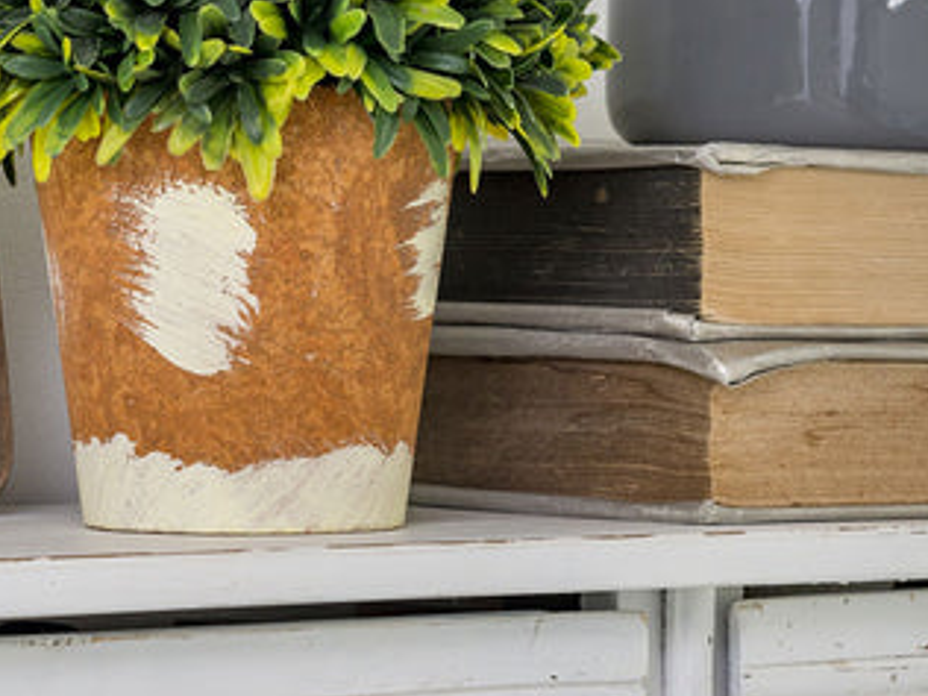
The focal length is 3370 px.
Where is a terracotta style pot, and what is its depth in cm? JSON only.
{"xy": [245, 330], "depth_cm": 92.0}
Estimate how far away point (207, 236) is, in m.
0.92
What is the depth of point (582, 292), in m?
1.00
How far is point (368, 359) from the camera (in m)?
0.93
